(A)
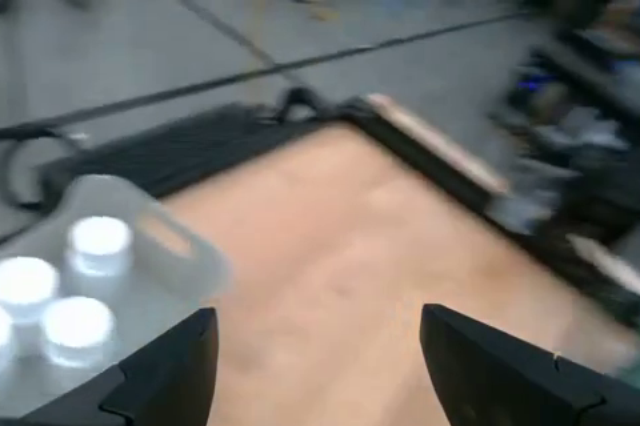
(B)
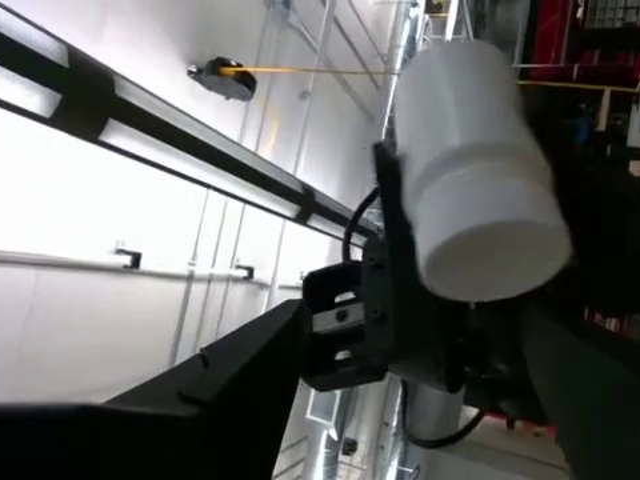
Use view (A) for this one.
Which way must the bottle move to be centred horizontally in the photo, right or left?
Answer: right
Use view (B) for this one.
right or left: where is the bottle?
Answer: right
